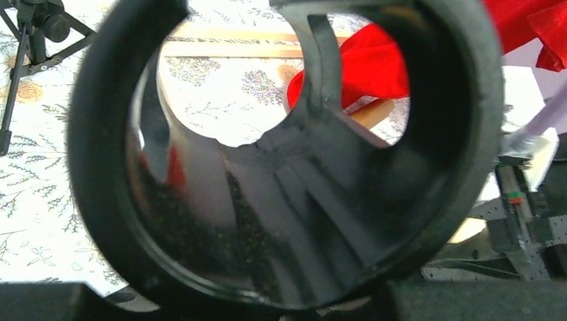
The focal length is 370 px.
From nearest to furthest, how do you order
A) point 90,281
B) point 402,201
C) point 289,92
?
point 402,201 → point 90,281 → point 289,92

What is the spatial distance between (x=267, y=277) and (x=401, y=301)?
0.03m

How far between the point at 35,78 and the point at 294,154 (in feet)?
1.16

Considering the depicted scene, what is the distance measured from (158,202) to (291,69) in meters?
0.49

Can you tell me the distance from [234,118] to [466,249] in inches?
10.70

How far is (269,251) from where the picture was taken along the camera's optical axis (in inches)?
2.72

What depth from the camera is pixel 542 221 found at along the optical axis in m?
0.25

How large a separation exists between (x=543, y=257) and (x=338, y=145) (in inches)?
22.63

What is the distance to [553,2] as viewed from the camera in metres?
0.39

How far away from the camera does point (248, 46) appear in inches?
19.35

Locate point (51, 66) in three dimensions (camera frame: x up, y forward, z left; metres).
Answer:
(0.091, 0.343, 0.224)

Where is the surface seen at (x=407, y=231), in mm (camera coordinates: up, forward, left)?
(-12, 61, -20)

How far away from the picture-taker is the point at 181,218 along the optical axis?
63 mm

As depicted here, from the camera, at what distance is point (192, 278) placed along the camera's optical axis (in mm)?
54

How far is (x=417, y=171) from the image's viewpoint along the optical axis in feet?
0.22

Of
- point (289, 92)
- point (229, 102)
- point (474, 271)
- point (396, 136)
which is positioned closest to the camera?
point (474, 271)

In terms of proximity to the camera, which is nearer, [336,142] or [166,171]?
[166,171]

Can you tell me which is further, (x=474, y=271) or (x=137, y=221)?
(x=474, y=271)

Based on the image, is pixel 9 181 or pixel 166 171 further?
pixel 9 181

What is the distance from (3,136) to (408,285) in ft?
1.17

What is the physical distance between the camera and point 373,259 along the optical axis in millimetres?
61

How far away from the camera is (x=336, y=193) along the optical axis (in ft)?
0.26

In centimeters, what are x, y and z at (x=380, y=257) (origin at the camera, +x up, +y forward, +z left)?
(-1.6, 6.1, -1.6)
